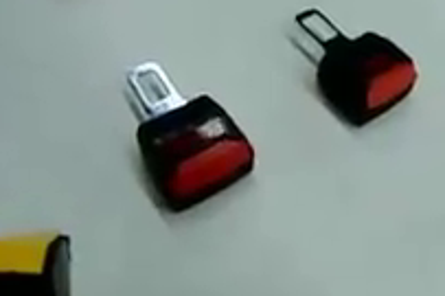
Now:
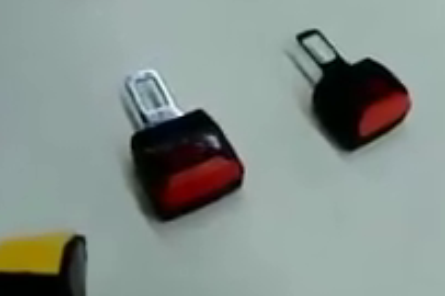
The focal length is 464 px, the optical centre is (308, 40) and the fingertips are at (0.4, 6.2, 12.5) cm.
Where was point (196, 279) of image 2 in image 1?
[211, 268]
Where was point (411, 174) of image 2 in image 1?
[421, 146]
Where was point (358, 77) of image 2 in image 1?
[361, 52]
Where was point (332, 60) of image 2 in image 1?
[333, 37]
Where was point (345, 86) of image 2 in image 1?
[349, 62]
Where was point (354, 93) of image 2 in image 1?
[359, 67]
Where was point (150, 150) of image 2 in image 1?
[157, 140]
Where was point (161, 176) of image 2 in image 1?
[170, 165]
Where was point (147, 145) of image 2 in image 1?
[154, 136]
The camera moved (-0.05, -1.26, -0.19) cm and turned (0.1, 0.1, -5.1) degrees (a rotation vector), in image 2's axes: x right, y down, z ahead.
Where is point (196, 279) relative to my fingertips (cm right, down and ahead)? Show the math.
In image 1: (211, 268)
Lens distortion: too large to triangulate
Estimated depth: about 20.0 cm
Right of the camera: about -5.5 cm
Down from the camera: about 11.7 cm
From the fingertips = (right, down, depth) - fingertips = (-5.5, 11.7, 20.0) - (0.4, 6.2, 12.5) = (-5.9, 5.5, 7.5) cm
Would the fingertips close on that exact spot? no
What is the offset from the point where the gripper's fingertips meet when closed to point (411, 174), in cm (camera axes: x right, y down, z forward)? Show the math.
In image 1: (421, 146)
Lens distortion: too large to triangulate
Estimated depth: about 27.1 cm
Right of the camera: about 6.3 cm
Down from the camera: about 8.2 cm
From the fingertips = (right, down, depth) - fingertips = (6.3, 8.2, 27.1) - (0.4, 6.2, 12.5) = (5.9, 2.0, 14.6) cm
Would the fingertips close on that exact spot? no
